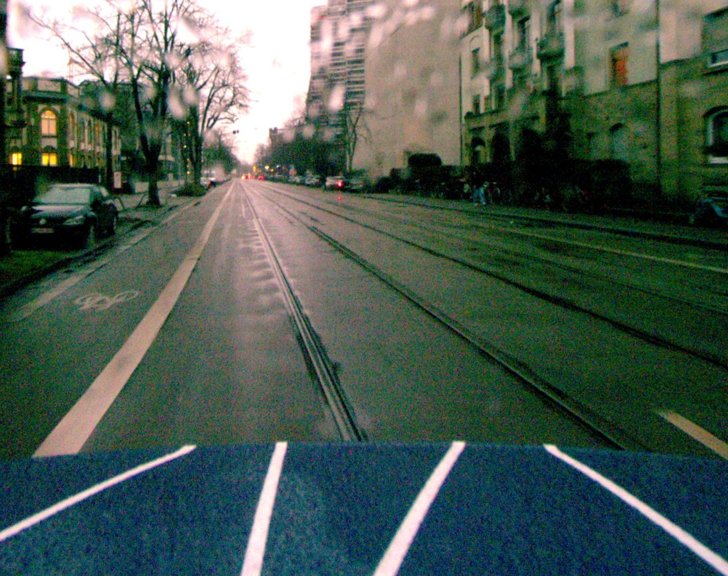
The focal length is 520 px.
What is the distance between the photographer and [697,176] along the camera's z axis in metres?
22.2

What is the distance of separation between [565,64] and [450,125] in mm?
19909

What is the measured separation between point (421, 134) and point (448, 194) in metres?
26.9

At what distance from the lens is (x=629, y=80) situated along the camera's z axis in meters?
25.1

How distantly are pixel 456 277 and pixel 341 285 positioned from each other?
6.43 ft

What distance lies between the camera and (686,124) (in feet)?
72.7

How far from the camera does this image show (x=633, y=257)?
11.5m

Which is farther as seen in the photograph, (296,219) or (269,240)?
(296,219)

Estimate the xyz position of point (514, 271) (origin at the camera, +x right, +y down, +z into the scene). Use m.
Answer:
(2.40, -0.34, 9.35)

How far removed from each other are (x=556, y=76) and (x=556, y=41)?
2.26m

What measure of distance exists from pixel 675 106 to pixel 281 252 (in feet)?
62.9

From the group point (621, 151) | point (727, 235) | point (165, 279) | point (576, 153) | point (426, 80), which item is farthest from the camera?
point (426, 80)

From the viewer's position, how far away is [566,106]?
1094 inches

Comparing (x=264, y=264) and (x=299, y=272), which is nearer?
(x=299, y=272)

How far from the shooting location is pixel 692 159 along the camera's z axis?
2235 cm

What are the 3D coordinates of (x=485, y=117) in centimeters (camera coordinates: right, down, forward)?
(761, -1097, 3388)

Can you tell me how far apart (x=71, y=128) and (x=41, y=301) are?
131ft

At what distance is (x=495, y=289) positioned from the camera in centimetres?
808

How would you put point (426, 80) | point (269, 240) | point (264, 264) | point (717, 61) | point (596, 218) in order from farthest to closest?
point (426, 80) > point (717, 61) > point (596, 218) > point (269, 240) > point (264, 264)

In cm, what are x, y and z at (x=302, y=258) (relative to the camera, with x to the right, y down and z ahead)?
(-128, -59, 1041)

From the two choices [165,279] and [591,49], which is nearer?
[165,279]

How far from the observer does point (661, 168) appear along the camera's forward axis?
23.7 meters

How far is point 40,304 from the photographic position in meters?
6.91
